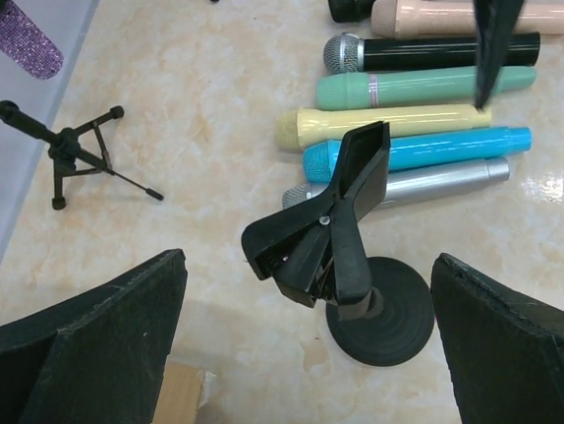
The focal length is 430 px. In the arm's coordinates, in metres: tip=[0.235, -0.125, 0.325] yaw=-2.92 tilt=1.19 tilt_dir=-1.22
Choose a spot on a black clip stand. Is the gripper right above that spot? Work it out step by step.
Black clip stand: at (301, 243)
Where the gripper would land: (304, 265)
Offset right in the picture ~ -0.002 m
Offset up in the picture ~ 0.009 m
Picture right, in the arm's axes = (cos(yaw), sin(yaw)) = (cos(-2.92), sin(-2.92)) = (-0.976, -0.220)
Picture up, in the arm's axes = (-sin(yaw), cos(yaw)) = (0.220, -0.976)
Move = offset right * picture right + offset up * picture up = -0.002 * (-0.976, -0.220) + 0.009 * (0.220, -0.976) = (0.004, -0.008) m
Target = tip + move = (0.235, -0.125) + (0.004, -0.008) = (0.239, -0.133) m
Distance to move = sqrt(0.004**2 + (-0.008)**2) = 0.009 m
Lined up (within 0.02 m)? 0.009 < 0.02, so yes
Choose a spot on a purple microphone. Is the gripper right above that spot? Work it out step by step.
Purple microphone: at (11, 31)
Where the gripper would land: (304, 265)
Offset right in the picture ~ -0.275 m
Offset up in the picture ~ 0.220 m
Picture right, in the arm's axes = (cos(yaw), sin(yaw)) = (cos(-2.92), sin(-2.92)) = (-0.976, -0.220)
Picture up, in the arm's axes = (-sin(yaw), cos(yaw)) = (0.220, -0.976)
Move = offset right * picture right + offset up * picture up = -0.275 * (-0.976, -0.220) + 0.220 * (0.220, -0.976) = (0.317, -0.154) m
Target = tip + move = (0.235, -0.125) + (0.317, -0.154) = (0.552, -0.279) m
Distance to move = sqrt(0.317**2 + (-0.154)**2) = 0.352 m
Lined up (within 0.02 m)? 0.352 >= 0.02, so no
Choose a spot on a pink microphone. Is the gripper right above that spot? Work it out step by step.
Pink microphone: at (408, 18)
Where the gripper would land: (304, 265)
Offset right in the picture ~ 0.040 m
Offset up in the picture ~ 0.324 m
Picture right, in the arm's axes = (cos(yaw), sin(yaw)) = (cos(-2.92), sin(-2.92)) = (-0.976, -0.220)
Picture up, in the arm's axes = (-sin(yaw), cos(yaw)) = (0.220, -0.976)
Move = offset right * picture right + offset up * picture up = 0.040 * (-0.976, -0.220) + 0.324 * (0.220, -0.976) = (0.032, -0.325) m
Target = tip + move = (0.235, -0.125) + (0.032, -0.325) = (0.267, -0.450) m
Distance to move = sqrt(0.032**2 + (-0.325)**2) = 0.327 m
Lined up (within 0.02 m)? 0.327 >= 0.02, so no
